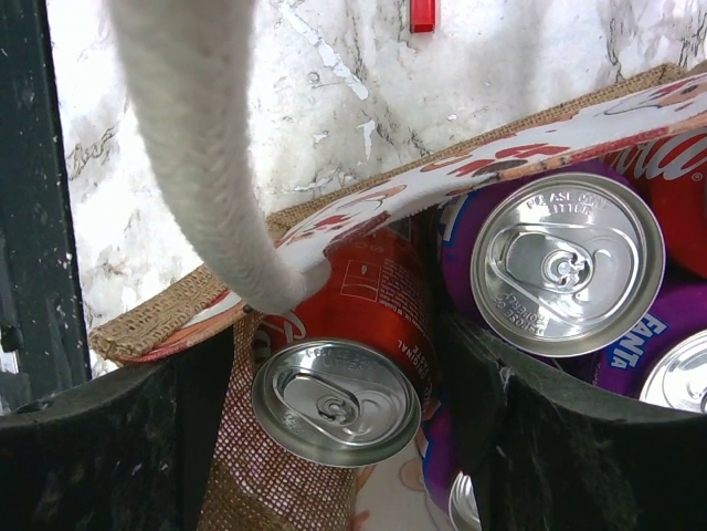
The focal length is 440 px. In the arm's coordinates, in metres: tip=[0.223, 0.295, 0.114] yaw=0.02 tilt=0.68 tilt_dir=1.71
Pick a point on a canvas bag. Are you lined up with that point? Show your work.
Canvas bag: at (166, 323)
Spot straight below the gripper: (335, 320)
Offset right in the image ≈ -0.035 m
Offset up in the image ≈ 0.014 m
Image right, in the arm's axes = (cos(yaw), sin(yaw)) = (cos(0.02), sin(0.02)) = (1.000, 0.020)
Image up, in the arm's axes = (-sin(yaw), cos(yaw)) = (-0.020, 1.000)
Move = offset right · image right + offset up · image up = -0.035 · (1.000, 0.020) + 0.014 · (-0.020, 1.000) = (-0.035, 0.013) m
New position = tip + move = (0.223, 0.295) + (-0.035, 0.013) = (0.188, 0.308) m
Distance to move = √((-0.035)² + 0.013²) = 0.037 m
Lined up (within 0.02 m)? 0.037 ≥ 0.02, so no
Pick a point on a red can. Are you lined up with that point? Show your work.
Red can: at (666, 168)
Spot straight below the gripper: (335, 320)
Offset right in the image ≈ 0.097 m
Offset up in the image ≈ 0.051 m
Image right, in the arm's axes = (cos(yaw), sin(yaw)) = (cos(0.02), sin(0.02)) = (1.000, 0.020)
Image up, in the arm's axes = (-sin(yaw), cos(yaw)) = (-0.020, 1.000)
Move = offset right · image right + offset up · image up = 0.097 · (1.000, 0.020) + 0.051 · (-0.020, 1.000) = (0.096, 0.053) m
New position = tip + move = (0.223, 0.295) + (0.096, 0.053) = (0.319, 0.348) m
Distance to move = √(0.096² + 0.053²) = 0.110 m
Lined up (within 0.02 m)? 0.110 ≥ 0.02, so no
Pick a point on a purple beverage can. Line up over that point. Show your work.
Purple beverage can: at (624, 365)
Spot straight below the gripper: (335, 320)
Offset right in the image ≈ 0.091 m
Offset up in the image ≈ -0.008 m
Image right, in the arm's axes = (cos(yaw), sin(yaw)) = (cos(0.02), sin(0.02)) = (1.000, 0.020)
Image up, in the arm's axes = (-sin(yaw), cos(yaw)) = (-0.020, 1.000)
Move = offset right · image right + offset up · image up = 0.091 · (1.000, 0.020) + (-0.008) · (-0.020, 1.000) = (0.091, -0.006) m
New position = tip + move = (0.223, 0.295) + (0.091, -0.006) = (0.314, 0.289) m
Distance to move = √(0.091² + (-0.006)²) = 0.091 m
Already lined up (within 0.02 m)? 0.091 ≥ 0.02, so no
